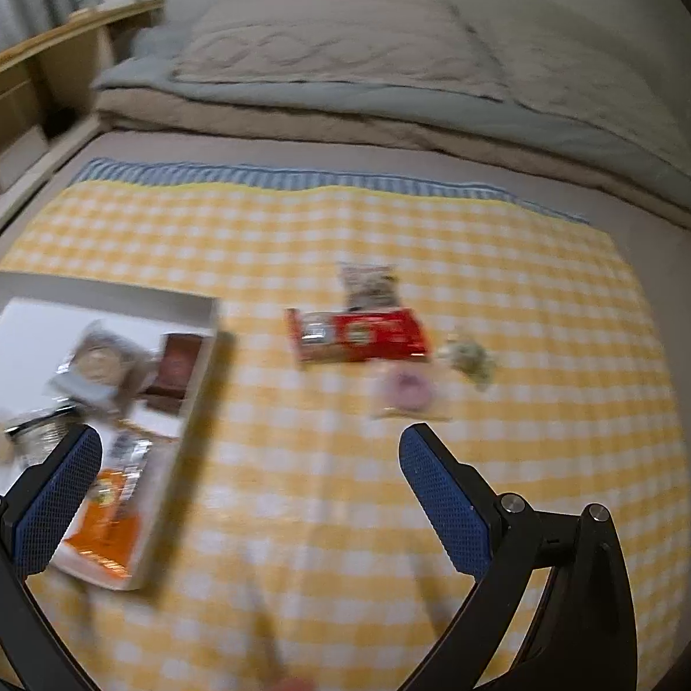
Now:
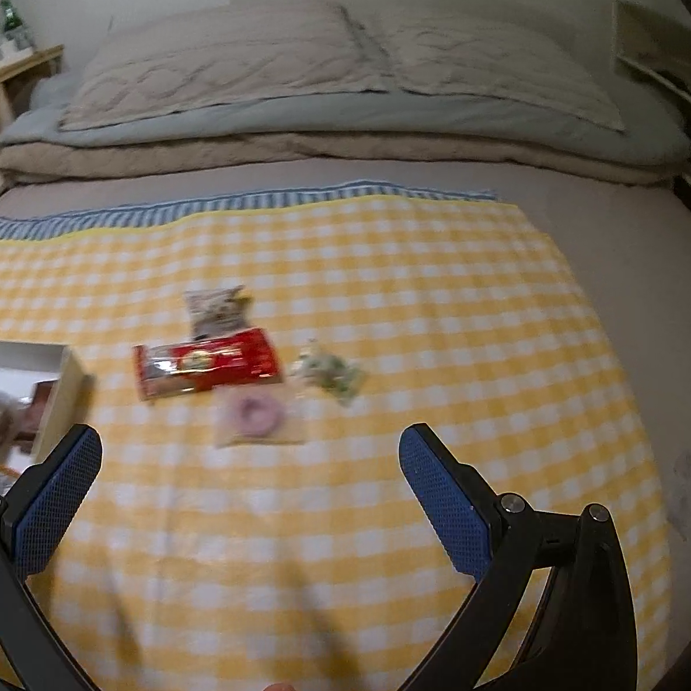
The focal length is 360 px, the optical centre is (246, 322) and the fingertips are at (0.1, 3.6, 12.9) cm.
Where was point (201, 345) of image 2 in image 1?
[360, 317]
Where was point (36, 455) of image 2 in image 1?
[184, 413]
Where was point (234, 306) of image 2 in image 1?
[389, 284]
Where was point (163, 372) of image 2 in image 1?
[322, 339]
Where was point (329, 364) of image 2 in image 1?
[475, 351]
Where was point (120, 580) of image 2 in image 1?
[267, 549]
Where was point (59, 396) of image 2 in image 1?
[208, 351]
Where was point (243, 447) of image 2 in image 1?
[395, 420]
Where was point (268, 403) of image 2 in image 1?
[421, 380]
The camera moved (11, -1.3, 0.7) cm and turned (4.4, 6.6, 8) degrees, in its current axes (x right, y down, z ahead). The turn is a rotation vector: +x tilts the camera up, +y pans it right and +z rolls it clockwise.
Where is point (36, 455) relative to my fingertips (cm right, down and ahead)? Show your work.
Same point in image 1: (184, 413)
Lens distortion: too large to triangulate
Depth by eye: about 25.2 cm
Right of the camera: about -17.8 cm
Down from the camera: about 11.3 cm
From the fingertips = (right, down, depth) - fingertips = (-17.8, 11.3, 25.2) - (0.1, 3.6, 12.9) = (-17.9, 7.7, 12.3) cm
If I closed now, would that point be between the fingertips? no
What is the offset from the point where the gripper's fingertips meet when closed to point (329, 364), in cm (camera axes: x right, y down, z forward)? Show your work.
Same point in image 1: (475, 351)
Lens distortion: too large to triangulate
Depth by eye: about 29.9 cm
Right of the camera: about 7.1 cm
Down from the camera: about 3.6 cm
From the fingertips = (right, down, depth) - fingertips = (7.1, 3.6, 29.9) - (0.1, 3.6, 12.9) = (7.0, 0.0, 17.0) cm
If I closed now, would that point be between the fingertips? no
